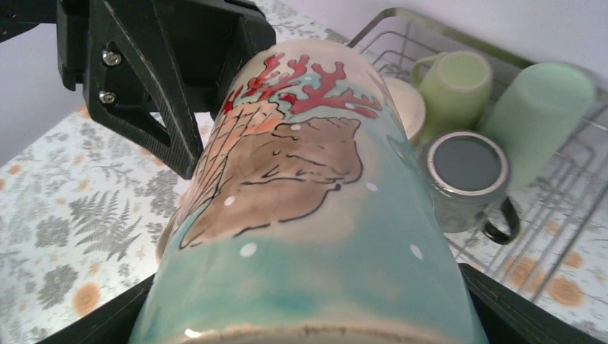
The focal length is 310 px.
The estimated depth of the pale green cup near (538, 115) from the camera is two hundred seventy millimetres.
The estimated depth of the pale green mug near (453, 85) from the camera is three hundred twenty-one millimetres.
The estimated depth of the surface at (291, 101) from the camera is ninety-four millimetres.
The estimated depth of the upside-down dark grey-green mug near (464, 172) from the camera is two hundred ninety-two millimetres.
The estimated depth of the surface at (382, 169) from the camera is seventy-five millimetres.
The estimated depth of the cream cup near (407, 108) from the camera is three hundred thirty-six millimetres.
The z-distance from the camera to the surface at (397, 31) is four hundred thirty-five millimetres.
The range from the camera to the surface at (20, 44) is five hundred thirty-five millimetres.
